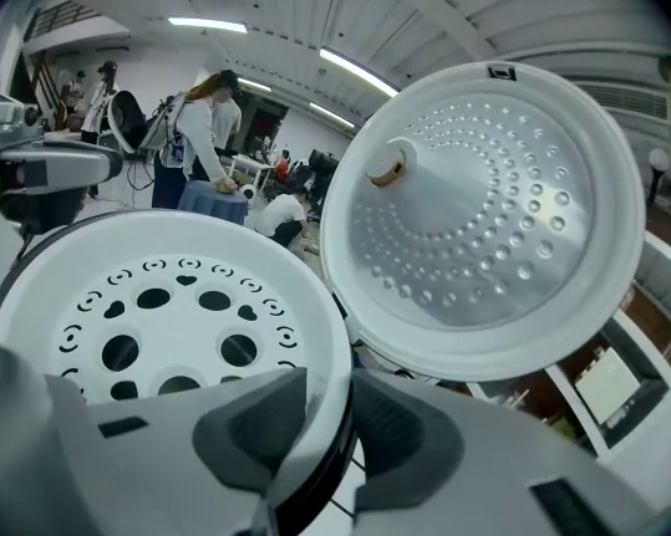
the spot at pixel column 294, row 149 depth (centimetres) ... 496.6
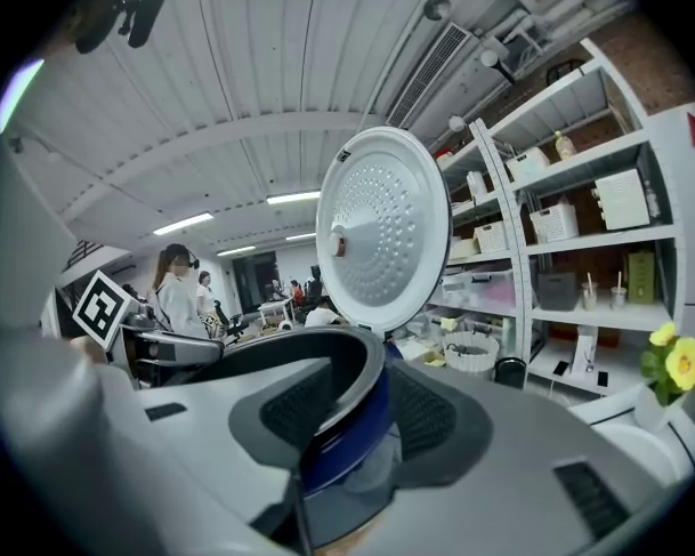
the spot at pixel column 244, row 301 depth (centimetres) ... 546.2
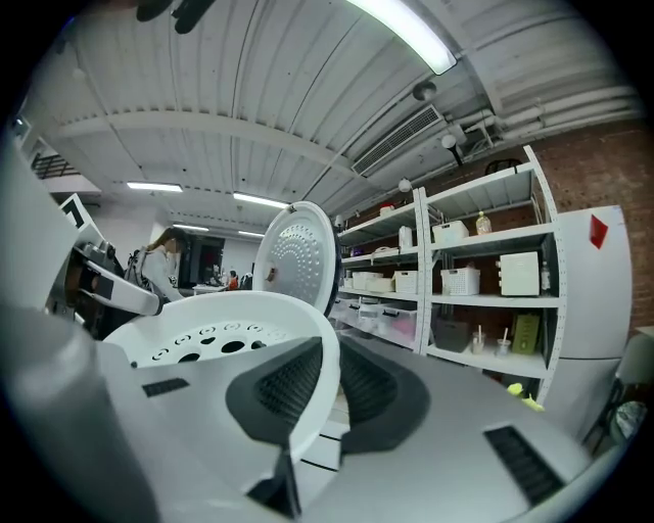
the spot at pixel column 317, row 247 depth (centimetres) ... 23.3
